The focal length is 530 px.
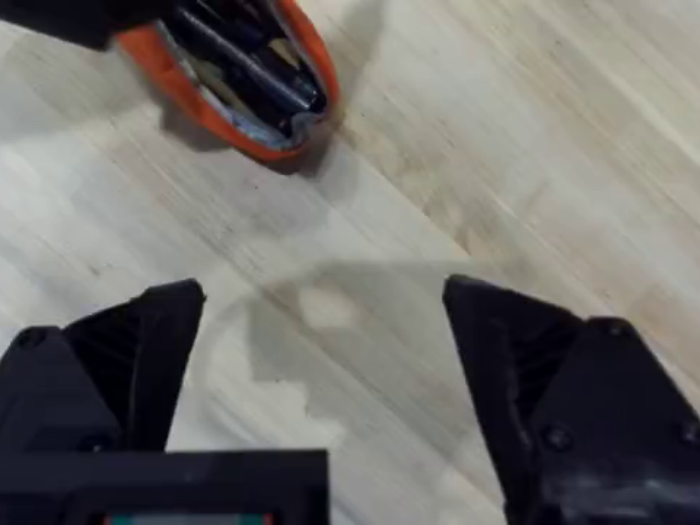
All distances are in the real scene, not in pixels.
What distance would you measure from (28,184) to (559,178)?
0.42 m

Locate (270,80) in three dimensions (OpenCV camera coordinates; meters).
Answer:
(-0.057, -0.131, 0.379)

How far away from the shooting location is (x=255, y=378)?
42.4 centimetres

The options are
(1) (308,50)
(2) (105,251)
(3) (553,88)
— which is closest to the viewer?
(1) (308,50)

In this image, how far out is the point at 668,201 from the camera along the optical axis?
45.0 centimetres

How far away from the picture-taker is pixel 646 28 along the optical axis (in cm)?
44.5

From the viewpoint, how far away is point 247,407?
0.42 metres

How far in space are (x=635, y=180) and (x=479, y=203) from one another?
0.426 ft

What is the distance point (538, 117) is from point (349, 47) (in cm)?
16.3

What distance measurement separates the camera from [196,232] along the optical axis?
0.42m

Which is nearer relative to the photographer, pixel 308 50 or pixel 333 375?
pixel 308 50

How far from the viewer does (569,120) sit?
1.448ft

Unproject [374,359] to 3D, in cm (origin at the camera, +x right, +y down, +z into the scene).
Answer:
(1.9, 7.8, 43.2)

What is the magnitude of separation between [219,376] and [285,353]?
55 millimetres

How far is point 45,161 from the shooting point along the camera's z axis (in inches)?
15.99

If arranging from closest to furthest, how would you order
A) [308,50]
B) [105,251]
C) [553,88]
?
[308,50] → [105,251] → [553,88]

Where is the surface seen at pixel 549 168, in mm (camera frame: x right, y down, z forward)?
(160, -76, 441)

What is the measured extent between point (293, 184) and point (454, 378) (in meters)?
0.20

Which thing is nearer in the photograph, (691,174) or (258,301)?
(258,301)

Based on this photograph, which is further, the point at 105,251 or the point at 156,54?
the point at 105,251

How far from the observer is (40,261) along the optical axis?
1.337 ft

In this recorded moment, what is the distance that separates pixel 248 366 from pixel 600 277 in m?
0.29

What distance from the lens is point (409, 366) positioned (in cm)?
43.4
